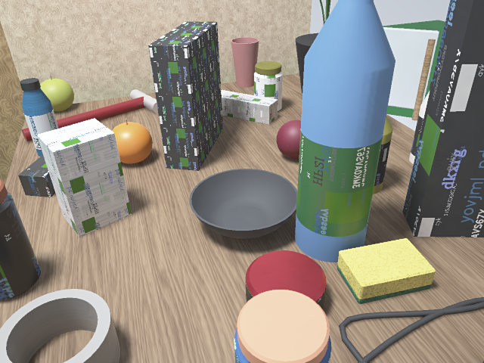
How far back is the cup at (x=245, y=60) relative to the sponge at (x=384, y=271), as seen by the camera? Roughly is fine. Measured from the camera, the cup at (x=245, y=60) sits behind the sponge at (x=384, y=271) by 55 cm.
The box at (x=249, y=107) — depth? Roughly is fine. Relative to the camera, the box at (x=249, y=107) sits at a depth of 84 cm.
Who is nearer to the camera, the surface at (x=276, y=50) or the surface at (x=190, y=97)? Between the surface at (x=190, y=97) and the surface at (x=276, y=50), the nearer to the camera turns out to be the surface at (x=190, y=97).
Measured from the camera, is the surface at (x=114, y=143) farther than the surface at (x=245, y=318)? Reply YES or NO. YES
